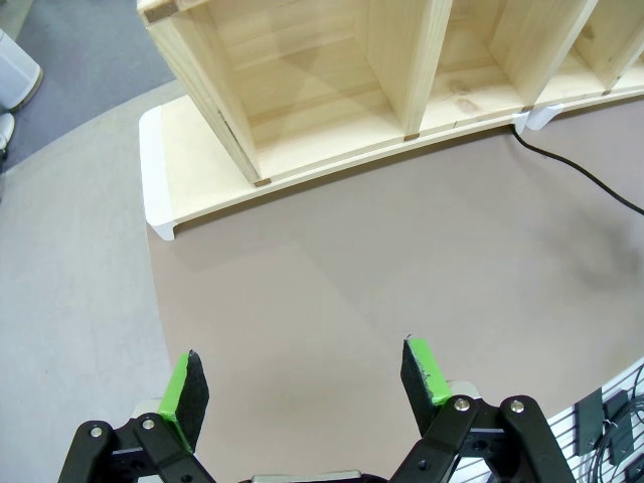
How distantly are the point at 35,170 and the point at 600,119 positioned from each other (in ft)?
5.298

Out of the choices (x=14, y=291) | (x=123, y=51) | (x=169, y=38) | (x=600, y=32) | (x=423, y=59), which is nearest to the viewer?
(x=169, y=38)

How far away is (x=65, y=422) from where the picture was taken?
800mm

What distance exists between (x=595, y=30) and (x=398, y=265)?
0.501 metres

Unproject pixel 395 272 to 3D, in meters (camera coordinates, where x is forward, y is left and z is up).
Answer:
(0.453, -0.094, -0.032)

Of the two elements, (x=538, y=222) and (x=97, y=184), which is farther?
(x=97, y=184)

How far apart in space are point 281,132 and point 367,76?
13.9cm

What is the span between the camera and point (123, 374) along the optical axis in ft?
2.696

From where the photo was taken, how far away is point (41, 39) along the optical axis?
1212mm

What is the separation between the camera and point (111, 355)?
2.748ft

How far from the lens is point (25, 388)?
32.64 inches

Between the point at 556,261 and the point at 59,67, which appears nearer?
the point at 556,261

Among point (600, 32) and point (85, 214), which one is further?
point (85, 214)

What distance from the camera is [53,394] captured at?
2.690ft

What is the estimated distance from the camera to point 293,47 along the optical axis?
0.455 metres

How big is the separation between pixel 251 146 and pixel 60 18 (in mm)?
1826

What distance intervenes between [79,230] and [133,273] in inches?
10.16

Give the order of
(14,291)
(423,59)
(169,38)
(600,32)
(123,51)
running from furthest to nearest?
(123,51) → (14,291) → (600,32) → (423,59) → (169,38)

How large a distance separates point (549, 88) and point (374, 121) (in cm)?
27.7

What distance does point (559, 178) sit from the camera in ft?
1.513

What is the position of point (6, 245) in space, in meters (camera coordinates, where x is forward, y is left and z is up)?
(0.956, 1.128, 0.006)

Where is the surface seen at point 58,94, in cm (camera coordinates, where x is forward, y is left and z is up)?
(107.1, 102.6, 59.6)

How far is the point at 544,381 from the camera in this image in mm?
399
